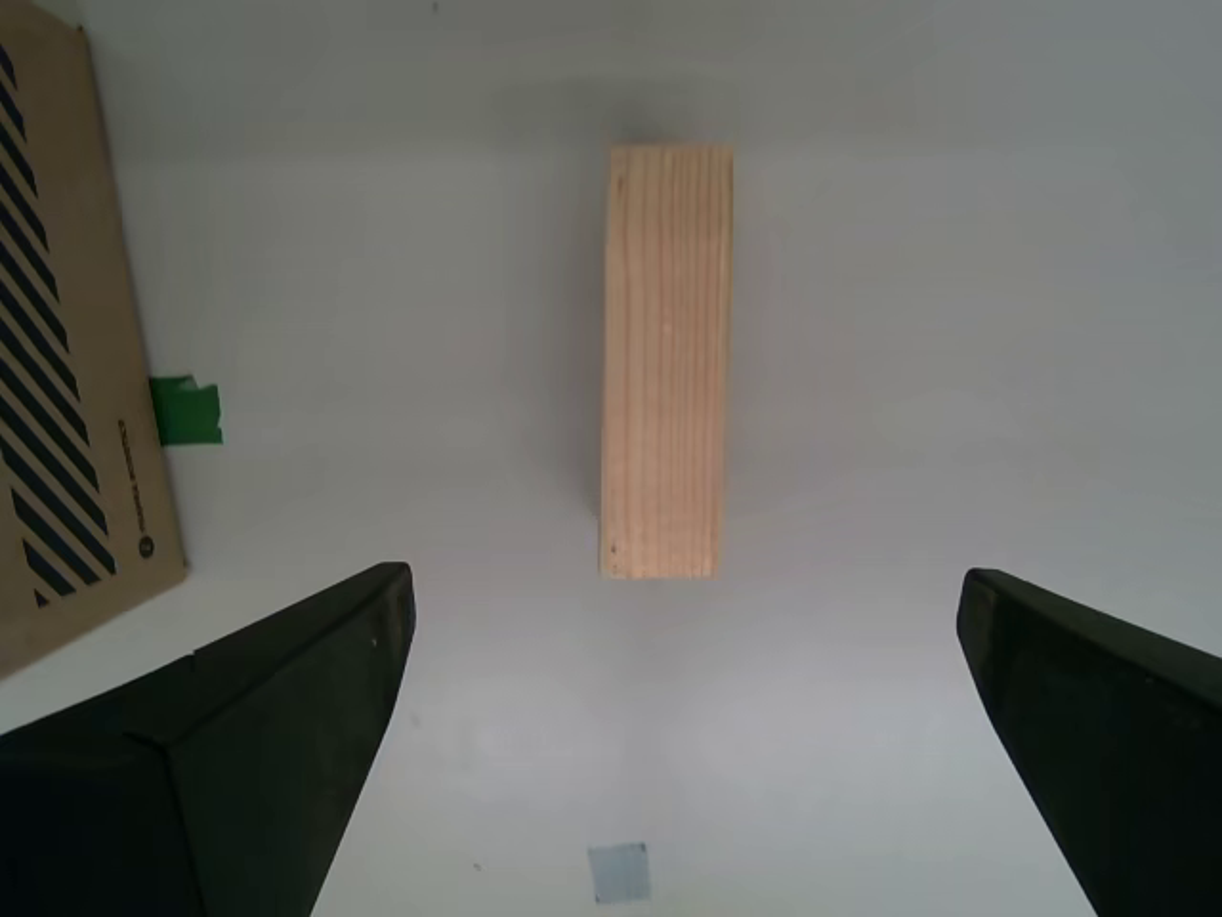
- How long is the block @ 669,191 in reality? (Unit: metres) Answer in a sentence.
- The longest side of the block @ 669,191 is approximately 0.123 metres.
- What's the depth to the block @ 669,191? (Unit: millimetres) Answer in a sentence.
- Relative to the camera, the block @ 669,191 sits at a depth of 206 millimetres.
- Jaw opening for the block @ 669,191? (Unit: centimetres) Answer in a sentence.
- The block @ 669,191 is approximately 3.4 centimetres in width.
